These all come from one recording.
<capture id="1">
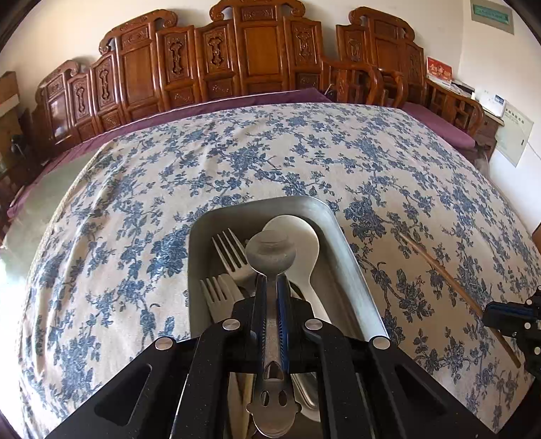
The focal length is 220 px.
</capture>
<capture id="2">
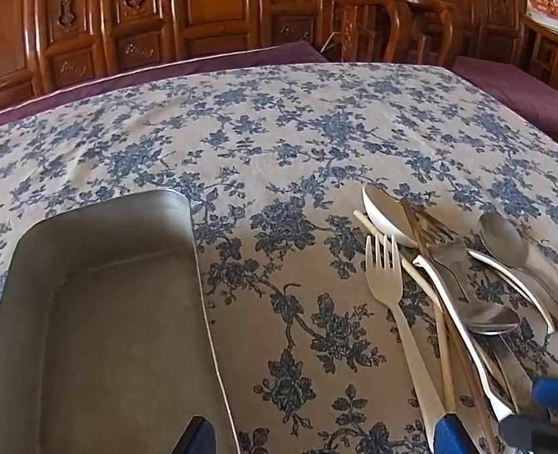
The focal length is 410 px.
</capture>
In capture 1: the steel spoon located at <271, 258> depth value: 5.4 in.
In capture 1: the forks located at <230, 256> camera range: 8.0 in.
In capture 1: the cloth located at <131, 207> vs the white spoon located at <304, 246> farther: The cloth.
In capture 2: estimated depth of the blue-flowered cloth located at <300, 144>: 17.0 in.
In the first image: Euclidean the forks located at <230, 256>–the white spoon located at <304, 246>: 2.8 in.
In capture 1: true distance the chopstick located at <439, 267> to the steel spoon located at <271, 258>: 8.1 in.
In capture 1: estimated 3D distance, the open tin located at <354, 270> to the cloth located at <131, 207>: 12.1 in.
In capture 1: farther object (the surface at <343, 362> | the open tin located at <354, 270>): The open tin located at <354, 270>.
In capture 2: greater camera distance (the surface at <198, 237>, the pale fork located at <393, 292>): The surface at <198, 237>.
